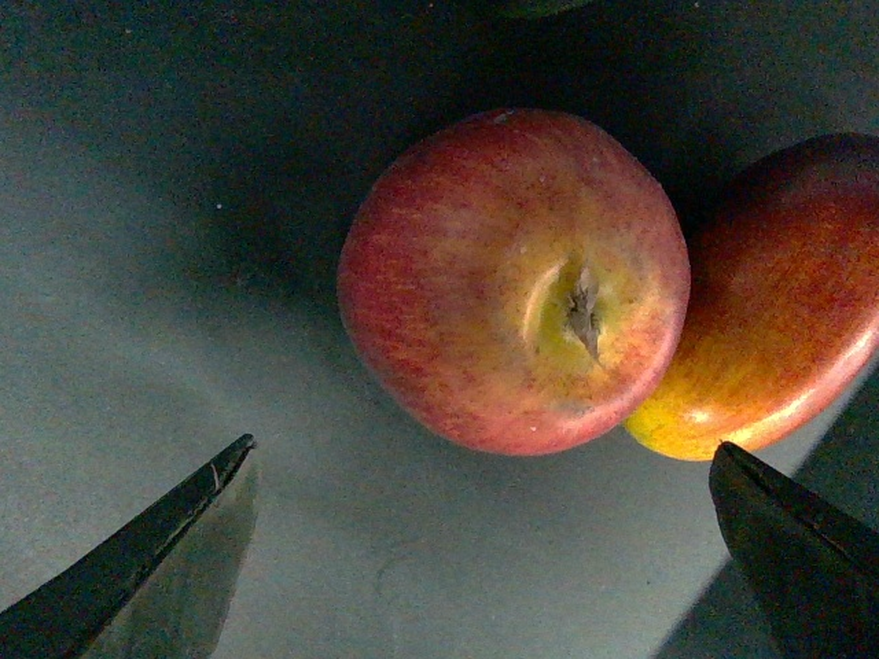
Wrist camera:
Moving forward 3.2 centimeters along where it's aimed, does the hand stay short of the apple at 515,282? nope
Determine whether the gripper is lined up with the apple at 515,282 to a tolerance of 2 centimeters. nope
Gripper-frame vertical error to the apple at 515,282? up 3.0 centimeters
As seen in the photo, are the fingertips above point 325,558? yep
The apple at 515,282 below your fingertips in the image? nope
